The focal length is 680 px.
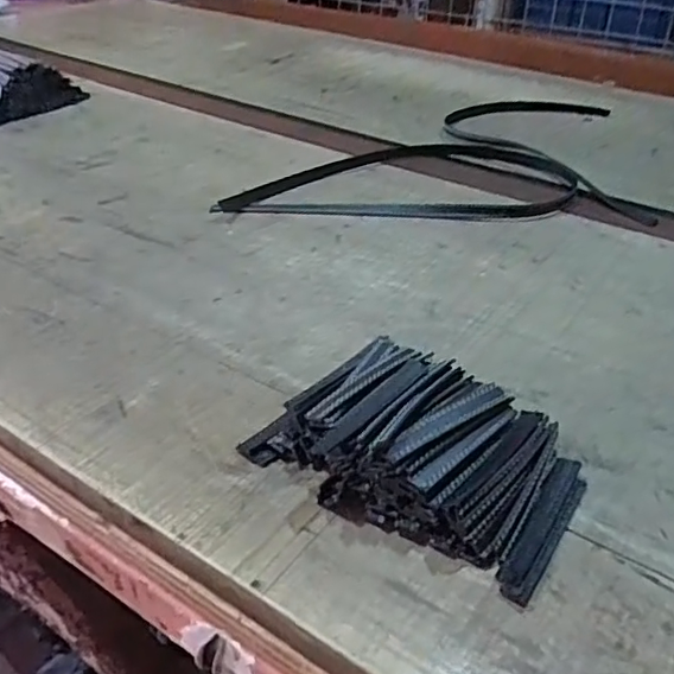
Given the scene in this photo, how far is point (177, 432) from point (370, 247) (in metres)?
0.27

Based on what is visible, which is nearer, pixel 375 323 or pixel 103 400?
pixel 103 400

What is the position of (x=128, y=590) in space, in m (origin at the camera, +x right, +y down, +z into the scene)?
(-0.118, 0.144, 0.387)

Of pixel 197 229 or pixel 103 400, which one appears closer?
pixel 103 400

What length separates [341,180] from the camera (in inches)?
28.51

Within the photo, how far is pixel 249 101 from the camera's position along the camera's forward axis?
3.184ft

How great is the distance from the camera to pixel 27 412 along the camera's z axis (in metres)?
0.42

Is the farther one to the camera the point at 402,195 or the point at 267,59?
the point at 267,59

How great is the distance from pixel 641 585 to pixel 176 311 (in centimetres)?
36.0

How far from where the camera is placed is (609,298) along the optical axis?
1.804 feet

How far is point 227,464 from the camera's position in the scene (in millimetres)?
388

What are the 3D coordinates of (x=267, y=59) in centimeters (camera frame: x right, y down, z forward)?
(-11.8, -47.2, 115.9)

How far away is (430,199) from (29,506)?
469 mm

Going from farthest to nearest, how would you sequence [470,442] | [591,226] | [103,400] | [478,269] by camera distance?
[591,226] → [478,269] → [103,400] → [470,442]

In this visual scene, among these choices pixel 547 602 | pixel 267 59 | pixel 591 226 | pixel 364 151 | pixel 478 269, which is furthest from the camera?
pixel 267 59

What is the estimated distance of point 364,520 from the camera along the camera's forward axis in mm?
356

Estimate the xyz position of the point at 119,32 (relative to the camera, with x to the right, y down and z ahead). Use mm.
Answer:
(-414, -579, 1296)

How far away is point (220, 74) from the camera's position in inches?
41.79

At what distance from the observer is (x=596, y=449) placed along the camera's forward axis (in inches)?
16.12

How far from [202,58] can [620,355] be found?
90.9cm

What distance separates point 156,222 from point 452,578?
1.473 feet

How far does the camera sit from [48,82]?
899mm

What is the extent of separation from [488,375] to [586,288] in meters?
0.15
